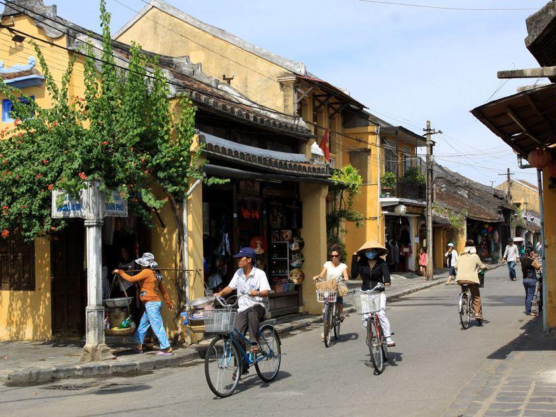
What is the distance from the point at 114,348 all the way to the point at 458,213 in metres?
33.9

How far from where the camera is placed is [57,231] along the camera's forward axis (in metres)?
12.6

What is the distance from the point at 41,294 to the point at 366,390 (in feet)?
27.1

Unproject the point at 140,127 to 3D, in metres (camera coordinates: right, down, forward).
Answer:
(-2.45, -1.44, 11.77)

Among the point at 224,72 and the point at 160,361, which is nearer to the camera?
the point at 160,361

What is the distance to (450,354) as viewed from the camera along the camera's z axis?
11155 millimetres

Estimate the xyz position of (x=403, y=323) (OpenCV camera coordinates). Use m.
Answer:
(3.00, 2.73, 15.86)

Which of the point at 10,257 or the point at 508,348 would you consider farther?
the point at 10,257

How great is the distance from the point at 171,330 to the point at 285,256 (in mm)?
5146

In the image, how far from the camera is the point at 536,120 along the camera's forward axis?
10.9 meters

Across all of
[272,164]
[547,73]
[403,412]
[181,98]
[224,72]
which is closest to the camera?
[403,412]

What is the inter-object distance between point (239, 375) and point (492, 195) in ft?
169

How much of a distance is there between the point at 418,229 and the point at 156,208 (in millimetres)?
27604

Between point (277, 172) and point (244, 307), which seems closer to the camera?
point (244, 307)

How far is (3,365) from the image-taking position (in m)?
11.2

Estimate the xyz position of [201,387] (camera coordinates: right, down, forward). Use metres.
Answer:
(-1.05, 2.44, 9.06)

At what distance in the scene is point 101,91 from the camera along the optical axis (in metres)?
12.2

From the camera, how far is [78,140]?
1145 cm

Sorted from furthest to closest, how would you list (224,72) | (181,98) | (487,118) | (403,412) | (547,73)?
(224,72)
(181,98)
(487,118)
(547,73)
(403,412)

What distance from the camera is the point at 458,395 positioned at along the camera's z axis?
303 inches

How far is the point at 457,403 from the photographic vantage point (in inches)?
289

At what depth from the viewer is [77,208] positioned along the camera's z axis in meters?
11.4

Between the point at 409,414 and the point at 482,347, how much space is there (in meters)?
5.16
